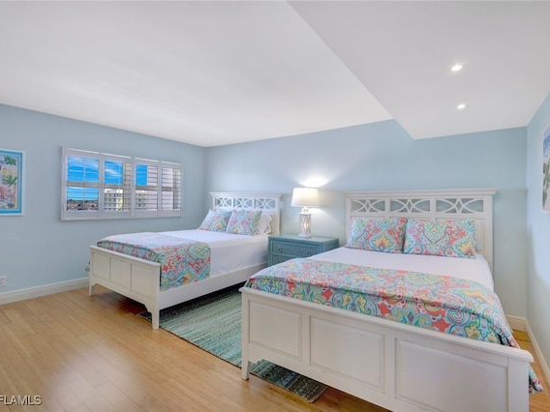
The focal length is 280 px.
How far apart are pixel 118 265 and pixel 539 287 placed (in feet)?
13.8

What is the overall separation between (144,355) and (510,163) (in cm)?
398

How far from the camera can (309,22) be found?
124 centimetres

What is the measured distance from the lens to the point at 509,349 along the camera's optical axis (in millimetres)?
1218

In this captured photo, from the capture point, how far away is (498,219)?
9.52 feet

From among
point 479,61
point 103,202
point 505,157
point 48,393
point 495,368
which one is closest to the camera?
point 495,368

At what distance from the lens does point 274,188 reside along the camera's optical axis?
4726 millimetres

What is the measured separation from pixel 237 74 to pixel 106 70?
112 cm

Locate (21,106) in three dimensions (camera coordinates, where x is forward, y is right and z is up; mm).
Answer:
(3547, -3118, 1226)

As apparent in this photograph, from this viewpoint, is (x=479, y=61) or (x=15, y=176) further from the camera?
(x=15, y=176)

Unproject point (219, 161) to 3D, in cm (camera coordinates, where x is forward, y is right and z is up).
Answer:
(554, -109, 89)

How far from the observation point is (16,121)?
11.7 ft

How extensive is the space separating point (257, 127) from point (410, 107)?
228 centimetres

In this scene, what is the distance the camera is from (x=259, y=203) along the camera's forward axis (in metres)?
4.88

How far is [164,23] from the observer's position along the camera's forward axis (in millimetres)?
1745

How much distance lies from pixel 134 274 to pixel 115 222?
1707 mm

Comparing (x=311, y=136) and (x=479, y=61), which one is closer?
(x=479, y=61)

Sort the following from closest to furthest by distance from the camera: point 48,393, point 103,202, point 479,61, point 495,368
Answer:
point 495,368, point 479,61, point 48,393, point 103,202

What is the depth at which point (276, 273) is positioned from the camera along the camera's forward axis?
204cm

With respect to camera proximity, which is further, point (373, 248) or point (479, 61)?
point (373, 248)

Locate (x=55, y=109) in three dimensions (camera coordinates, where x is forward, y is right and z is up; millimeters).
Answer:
(3610, -2760, 1217)

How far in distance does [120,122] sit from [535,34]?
4.46 metres

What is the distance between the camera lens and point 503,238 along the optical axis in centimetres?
288
